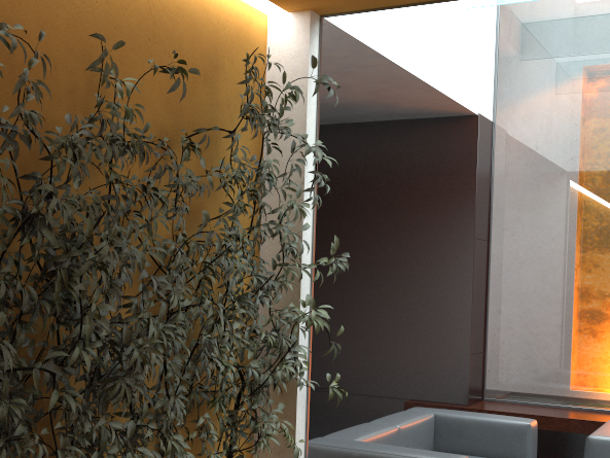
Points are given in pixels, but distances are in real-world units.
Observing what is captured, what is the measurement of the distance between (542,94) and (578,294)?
5.63ft

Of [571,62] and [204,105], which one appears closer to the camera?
[204,105]

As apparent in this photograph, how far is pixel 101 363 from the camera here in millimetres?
3242

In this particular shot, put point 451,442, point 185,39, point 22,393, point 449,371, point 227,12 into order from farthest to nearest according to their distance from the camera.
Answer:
1. point 449,371
2. point 451,442
3. point 227,12
4. point 185,39
5. point 22,393

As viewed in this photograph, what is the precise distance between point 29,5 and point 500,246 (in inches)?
218

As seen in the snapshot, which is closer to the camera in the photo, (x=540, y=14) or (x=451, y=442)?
(x=451, y=442)

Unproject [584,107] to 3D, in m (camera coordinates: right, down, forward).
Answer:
(2.29, -0.99, 7.84)

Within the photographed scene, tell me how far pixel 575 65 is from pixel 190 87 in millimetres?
4596

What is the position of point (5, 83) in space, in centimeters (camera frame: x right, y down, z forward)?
(-106, -51, 320)

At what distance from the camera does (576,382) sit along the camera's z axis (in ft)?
25.3

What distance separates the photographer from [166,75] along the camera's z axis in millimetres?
4104

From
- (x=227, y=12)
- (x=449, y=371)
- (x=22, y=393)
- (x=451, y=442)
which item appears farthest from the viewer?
(x=449, y=371)

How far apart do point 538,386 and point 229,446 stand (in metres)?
4.13

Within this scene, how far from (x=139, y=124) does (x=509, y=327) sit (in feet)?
16.1

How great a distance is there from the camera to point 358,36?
545 centimetres

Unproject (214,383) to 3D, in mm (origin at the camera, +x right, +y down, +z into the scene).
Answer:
(-406, 694, 4054)

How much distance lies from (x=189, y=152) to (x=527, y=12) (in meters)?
4.96

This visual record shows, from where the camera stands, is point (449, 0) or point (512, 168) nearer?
point (449, 0)

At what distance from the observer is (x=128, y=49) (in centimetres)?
385

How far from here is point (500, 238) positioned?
8.06 m

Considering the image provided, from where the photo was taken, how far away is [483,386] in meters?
8.01

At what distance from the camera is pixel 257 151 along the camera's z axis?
4.87 meters

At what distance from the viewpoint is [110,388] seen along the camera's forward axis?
115 inches
